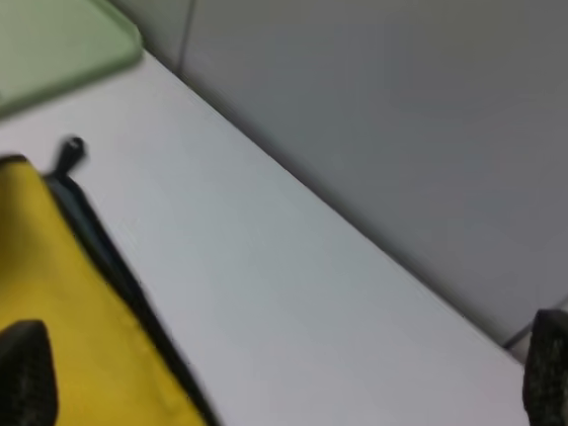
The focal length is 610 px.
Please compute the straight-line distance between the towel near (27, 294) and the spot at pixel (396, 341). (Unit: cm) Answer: 24.9 cm
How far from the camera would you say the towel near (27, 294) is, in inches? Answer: 14.4 in
